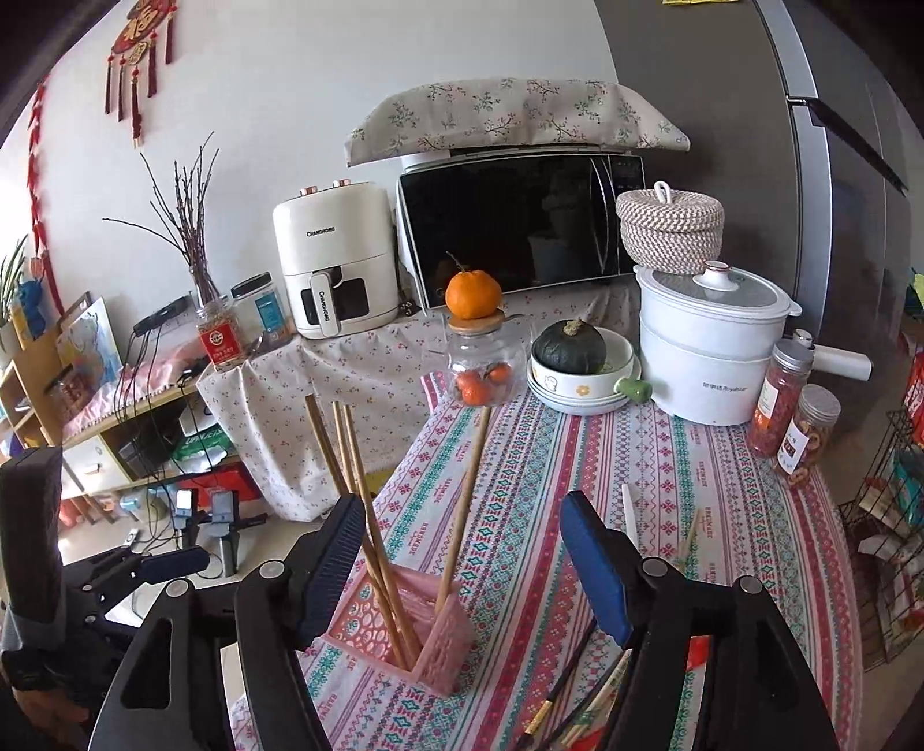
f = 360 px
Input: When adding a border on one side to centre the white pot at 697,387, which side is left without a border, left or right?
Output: left
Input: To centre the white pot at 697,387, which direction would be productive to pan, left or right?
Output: right
